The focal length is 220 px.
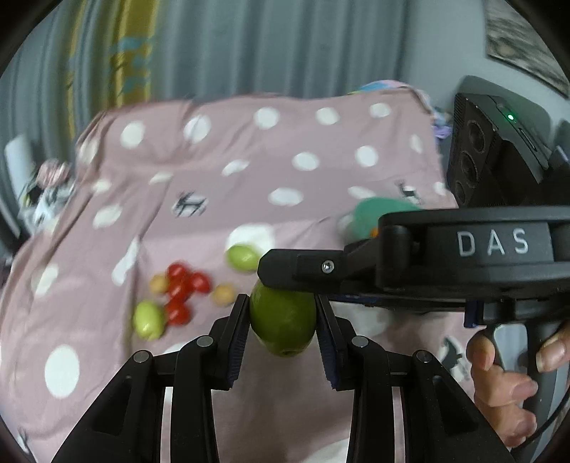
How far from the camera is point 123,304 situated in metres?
0.19

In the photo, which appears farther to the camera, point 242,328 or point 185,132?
point 185,132

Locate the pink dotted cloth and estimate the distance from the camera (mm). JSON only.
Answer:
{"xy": [249, 171], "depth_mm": 513}

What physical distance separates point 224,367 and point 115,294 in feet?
0.82

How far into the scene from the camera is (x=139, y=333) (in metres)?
0.18

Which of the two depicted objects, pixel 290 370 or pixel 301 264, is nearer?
pixel 301 264

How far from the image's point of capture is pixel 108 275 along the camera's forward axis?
0.24 metres

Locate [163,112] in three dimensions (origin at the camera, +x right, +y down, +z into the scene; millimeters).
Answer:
(-320, -349, 446)

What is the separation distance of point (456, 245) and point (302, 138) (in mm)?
638

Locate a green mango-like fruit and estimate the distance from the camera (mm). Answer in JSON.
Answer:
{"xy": [283, 326], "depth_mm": 95}

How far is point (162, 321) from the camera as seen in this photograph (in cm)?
19.3

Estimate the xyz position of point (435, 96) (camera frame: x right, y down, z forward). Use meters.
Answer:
(0.921, -0.886, 0.856)

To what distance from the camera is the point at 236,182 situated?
1.557ft

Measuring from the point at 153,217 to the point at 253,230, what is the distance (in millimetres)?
192

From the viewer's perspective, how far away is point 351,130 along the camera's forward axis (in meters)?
0.61

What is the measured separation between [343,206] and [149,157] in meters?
0.51

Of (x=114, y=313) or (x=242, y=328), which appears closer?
(x=242, y=328)

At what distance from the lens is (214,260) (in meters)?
0.29

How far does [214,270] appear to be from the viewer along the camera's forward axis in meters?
0.28
